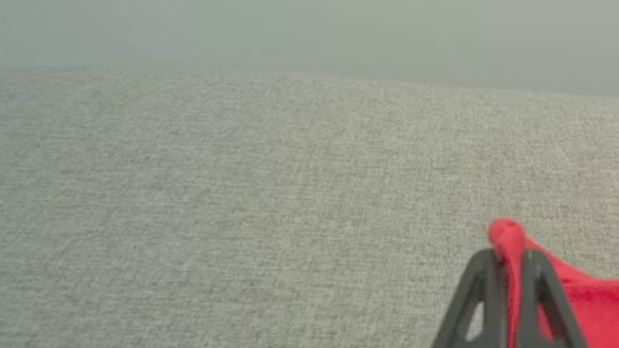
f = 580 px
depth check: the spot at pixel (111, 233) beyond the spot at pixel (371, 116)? no
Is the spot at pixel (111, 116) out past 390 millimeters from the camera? no
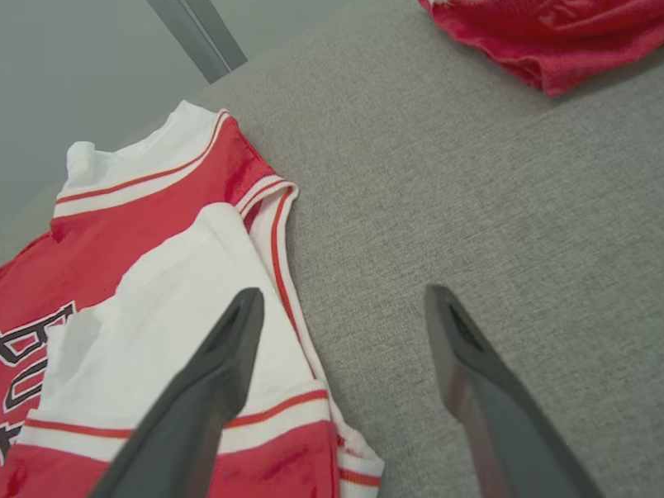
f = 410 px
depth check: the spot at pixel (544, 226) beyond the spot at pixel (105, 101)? no
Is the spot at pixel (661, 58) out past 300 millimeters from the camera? no
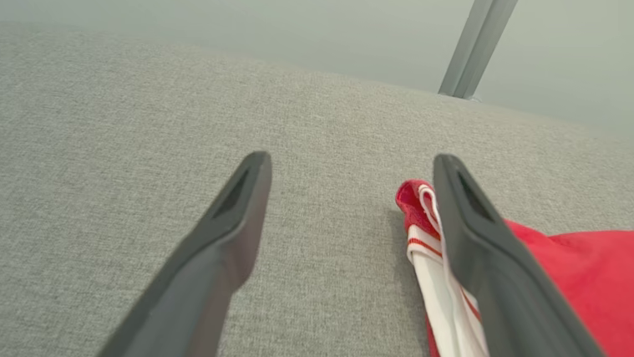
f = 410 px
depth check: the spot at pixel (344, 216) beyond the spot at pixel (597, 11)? no
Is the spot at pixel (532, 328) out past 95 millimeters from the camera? no
